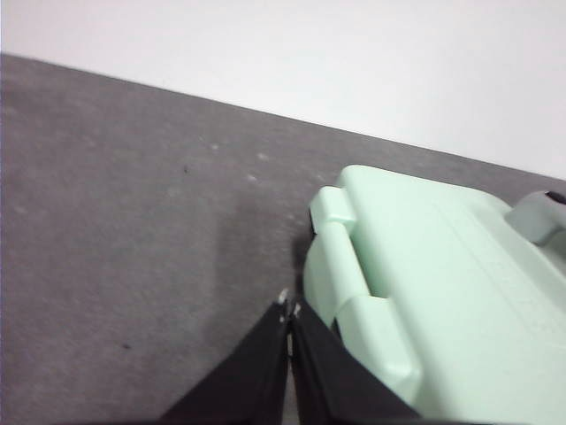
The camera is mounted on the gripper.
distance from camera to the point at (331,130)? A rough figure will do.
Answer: 28 inches
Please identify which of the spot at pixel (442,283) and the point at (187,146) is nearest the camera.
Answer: the spot at pixel (442,283)
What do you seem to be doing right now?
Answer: I seem to be reaching toward a pale object on a dark surface, though the exact task isn't clear.
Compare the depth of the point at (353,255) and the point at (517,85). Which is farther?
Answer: the point at (517,85)
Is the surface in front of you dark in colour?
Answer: Yes, it's dark grey.
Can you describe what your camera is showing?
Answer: A pale mint-green object with rounded edges sits on a dark grey speckled surface, with a dark pointed shape at the bottom and a plain light background above.
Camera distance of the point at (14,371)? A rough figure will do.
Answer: 8 inches
